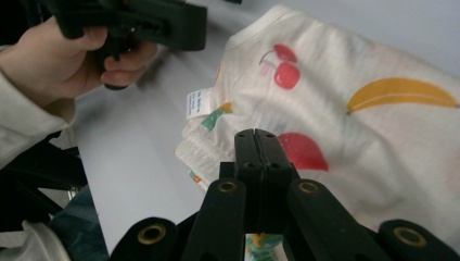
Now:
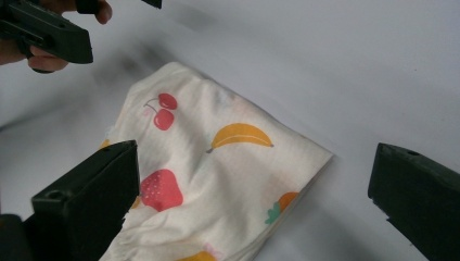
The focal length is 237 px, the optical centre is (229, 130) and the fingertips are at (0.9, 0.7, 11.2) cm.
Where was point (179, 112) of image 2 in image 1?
[302, 66]
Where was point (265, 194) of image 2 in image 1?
[454, 172]
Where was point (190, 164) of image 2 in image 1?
[335, 127]
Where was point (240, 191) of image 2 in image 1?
[407, 168]
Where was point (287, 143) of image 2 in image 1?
out of view
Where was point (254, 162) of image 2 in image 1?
[425, 129]
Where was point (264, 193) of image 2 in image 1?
[451, 171]
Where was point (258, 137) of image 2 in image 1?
[429, 95]
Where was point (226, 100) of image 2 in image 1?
[363, 49]
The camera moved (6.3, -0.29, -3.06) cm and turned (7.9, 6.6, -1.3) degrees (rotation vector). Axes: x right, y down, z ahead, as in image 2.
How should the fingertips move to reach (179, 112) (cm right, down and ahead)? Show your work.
In image 1: (302, 66)
Lens distortion: small
Without the rotation = (302, 66) rotated by (-7.9, -6.6, 1.3) degrees = (272, 103)
Parallax in x = 272 - 179 = 93 px
Pixels from centre = 272 - 229 = 43 px
Depth = (focal length × move right - pixels from centre × move ahead) / parallax = (237 × 6.3 - 43 × (-3.06)) / 93 = (1493.1 - (-131.58)) / 93 = 1624.68 / 93 = 17.5 cm
Right of the camera = (x - centre x) × depth / focal length = (179 - 229) × 17.5 / 237 = -3.7 cm
Down from the camera = (y - centre y) × depth / focal length = (112 - 130) × 17.5 / 237 = -1.3 cm
From the fingertips = (right, down, depth) - fingertips = (-3.7, -1.3, 17.5) - (0.9, 0.7, 11.2) = (-4.6, -2.0, 6.3) cm
Between the fingers? no
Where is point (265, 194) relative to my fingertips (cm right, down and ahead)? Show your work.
In image 1: (454, 172)
Lens distortion: small
Without the rotation = (454, 172) rotated by (-7.9, -6.6, 1.3) degrees = (412, 206)
Parallax in x = 412 - 265 = 147 px
Pixels from centre = 412 - 229 = 183 px
Depth = (focal length × move right - pixels from centre × move ahead) / parallax = (237 × 6.3 - 183 × (-3.06)) / 147 = (1493.1 - (-559.98)) / 147 = 2053.08 / 147 = 14.0 cm
Right of the camera = (x - centre x) × depth / focal length = (265 - 229) × 14.0 / 237 = 2.1 cm
Down from the camera = (y - centre y) × depth / focal length = (194 - 130) × 14.0 / 237 = 3.8 cm
From the fingertips = (right, down, depth) - fingertips = (2.1, 3.8, 14.0) - (0.9, 0.7, 11.2) = (1.2, 3.1, 2.8) cm
Between the fingers? no
